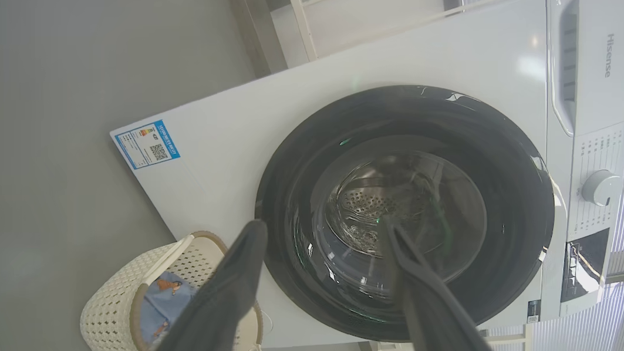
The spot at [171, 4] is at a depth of 83.4 centimetres.
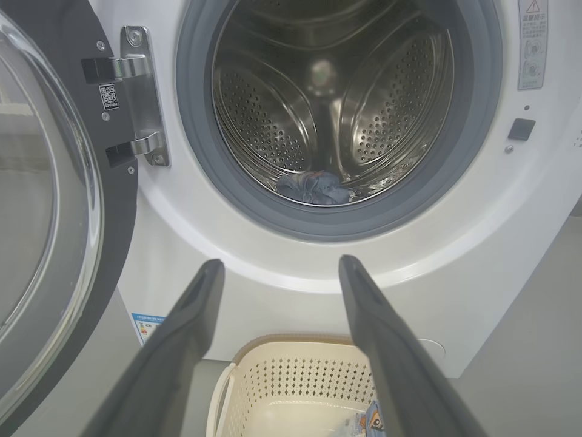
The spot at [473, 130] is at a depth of 31.9 centimetres.
